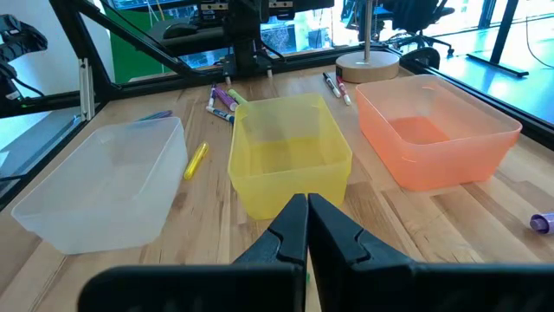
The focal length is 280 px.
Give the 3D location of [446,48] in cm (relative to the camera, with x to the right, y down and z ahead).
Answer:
(192.4, -127.2, 324.5)

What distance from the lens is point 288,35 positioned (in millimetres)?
3249

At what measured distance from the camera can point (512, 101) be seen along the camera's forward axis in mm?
2087

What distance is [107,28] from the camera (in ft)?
2.086

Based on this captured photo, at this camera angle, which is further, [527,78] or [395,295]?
[527,78]

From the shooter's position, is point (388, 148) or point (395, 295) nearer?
point (395, 295)

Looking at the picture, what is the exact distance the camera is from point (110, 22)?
0.631 metres

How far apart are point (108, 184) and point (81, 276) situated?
15.5 cm

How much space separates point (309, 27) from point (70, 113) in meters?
3.021

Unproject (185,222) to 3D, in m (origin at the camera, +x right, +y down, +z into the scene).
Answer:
(-0.109, 0.074, 0.321)

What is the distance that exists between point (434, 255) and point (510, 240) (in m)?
0.072

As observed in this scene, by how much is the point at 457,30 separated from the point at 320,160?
161.90 inches

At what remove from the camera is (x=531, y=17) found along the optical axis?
3.253 metres

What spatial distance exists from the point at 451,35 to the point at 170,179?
4.213 metres

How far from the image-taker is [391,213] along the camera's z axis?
0.296m

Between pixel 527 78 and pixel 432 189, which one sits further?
pixel 527 78

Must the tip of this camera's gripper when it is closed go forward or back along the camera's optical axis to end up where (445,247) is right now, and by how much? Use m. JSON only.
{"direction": "forward", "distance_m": 0.146}

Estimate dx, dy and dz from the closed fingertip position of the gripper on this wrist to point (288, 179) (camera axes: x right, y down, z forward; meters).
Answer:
(-0.003, 0.003, 0.163)

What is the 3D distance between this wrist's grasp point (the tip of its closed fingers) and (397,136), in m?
0.222

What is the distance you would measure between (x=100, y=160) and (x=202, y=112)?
22.7 centimetres

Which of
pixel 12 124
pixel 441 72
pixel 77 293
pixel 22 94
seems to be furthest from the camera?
pixel 22 94

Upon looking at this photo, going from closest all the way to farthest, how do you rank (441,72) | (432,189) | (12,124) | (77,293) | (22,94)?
(77,293)
(432,189)
(441,72)
(12,124)
(22,94)

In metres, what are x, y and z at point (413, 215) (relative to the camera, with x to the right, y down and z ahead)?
(0.137, 0.060, 0.290)

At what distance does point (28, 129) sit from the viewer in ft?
2.020

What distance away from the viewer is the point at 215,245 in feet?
0.944

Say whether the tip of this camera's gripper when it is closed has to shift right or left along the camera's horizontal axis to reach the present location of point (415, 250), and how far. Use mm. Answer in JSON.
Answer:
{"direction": "right", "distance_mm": 113}

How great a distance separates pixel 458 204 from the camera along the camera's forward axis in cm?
29.5
